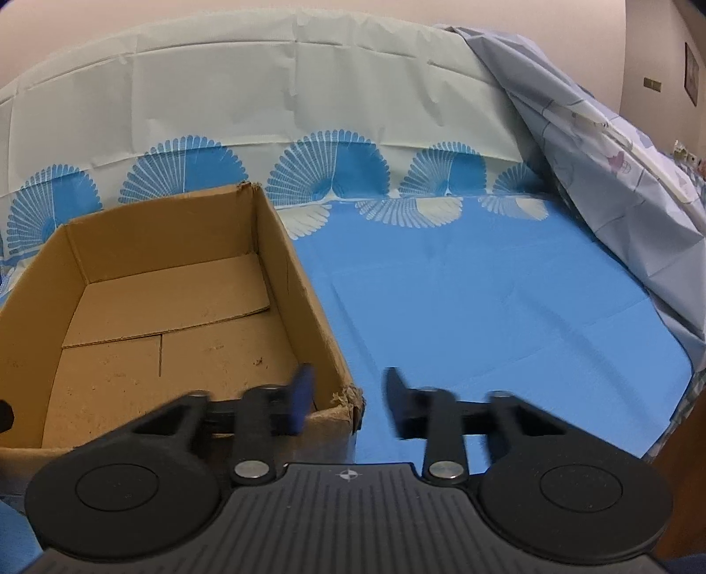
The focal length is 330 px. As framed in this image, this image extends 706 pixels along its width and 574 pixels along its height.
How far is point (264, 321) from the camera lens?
333mm

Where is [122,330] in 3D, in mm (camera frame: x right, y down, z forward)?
(-259, 38, 310)

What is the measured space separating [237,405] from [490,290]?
46.0 centimetres

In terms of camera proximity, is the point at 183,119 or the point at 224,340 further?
the point at 183,119

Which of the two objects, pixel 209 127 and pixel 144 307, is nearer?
pixel 144 307

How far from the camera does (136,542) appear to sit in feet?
0.105

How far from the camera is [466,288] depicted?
1.552ft

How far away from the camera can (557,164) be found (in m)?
0.683

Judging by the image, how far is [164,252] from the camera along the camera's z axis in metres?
0.402

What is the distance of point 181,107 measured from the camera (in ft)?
1.587

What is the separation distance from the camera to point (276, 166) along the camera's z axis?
59.7cm

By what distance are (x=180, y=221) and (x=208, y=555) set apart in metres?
0.426

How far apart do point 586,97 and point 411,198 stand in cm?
49.9

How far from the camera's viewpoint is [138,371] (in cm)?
26.9

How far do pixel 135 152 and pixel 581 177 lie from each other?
994mm

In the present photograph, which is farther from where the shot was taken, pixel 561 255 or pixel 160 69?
pixel 561 255

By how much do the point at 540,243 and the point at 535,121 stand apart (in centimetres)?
35.0

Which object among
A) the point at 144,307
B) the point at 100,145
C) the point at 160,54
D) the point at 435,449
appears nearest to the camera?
the point at 435,449

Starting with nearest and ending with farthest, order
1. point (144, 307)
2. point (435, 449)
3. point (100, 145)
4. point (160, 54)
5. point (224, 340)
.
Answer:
point (435, 449) < point (224, 340) < point (144, 307) < point (160, 54) < point (100, 145)

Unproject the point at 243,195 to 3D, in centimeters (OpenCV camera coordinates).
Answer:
(-13.5, -12.9, 39.3)

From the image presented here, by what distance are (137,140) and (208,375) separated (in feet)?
1.666

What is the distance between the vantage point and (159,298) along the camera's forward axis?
1.170 ft

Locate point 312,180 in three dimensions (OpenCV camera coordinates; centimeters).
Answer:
(-7.4, -23.2, 62.8)
